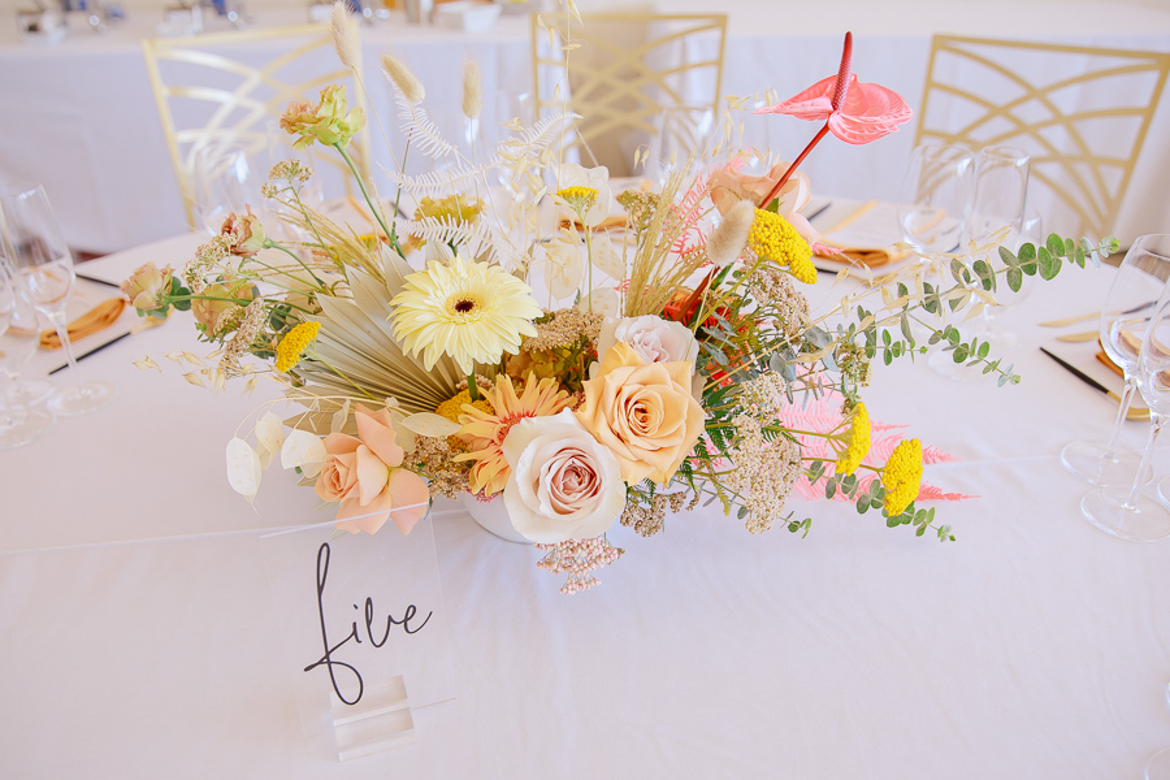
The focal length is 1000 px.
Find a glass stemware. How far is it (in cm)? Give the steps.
Pixel: (936, 196)
Opposite edges: (926, 254), (945, 144)
Span in the image = sqrt((945 - 926)^2 + (254 - 144)^2) = 112 px
Real span: about 12.4 cm
Depth = focal length * real span / span in the image = 1000 * 12.4 / 112 = 110.7 cm
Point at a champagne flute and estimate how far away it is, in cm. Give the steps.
Pixel: (997, 216)
Opposite edges: (1000, 146), (1000, 351)
Span in the image = 351 - 146 = 205 px
Real span: about 21.7 cm
Depth = focal length * real span / span in the image = 1000 * 21.7 / 205 = 105.9 cm
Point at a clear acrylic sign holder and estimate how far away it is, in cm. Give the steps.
Pixel: (362, 631)
Opposite edges: (333, 524), (388, 748)
Span in the image = sqrt((388 - 333)^2 + (748 - 524)^2) = 231 px
Real span: about 16.1 cm
Depth = focal length * real span / span in the image = 1000 * 16.1 / 231 = 69.7 cm
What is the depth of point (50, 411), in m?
0.960
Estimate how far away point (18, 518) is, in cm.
84.8
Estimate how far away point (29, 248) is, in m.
0.941
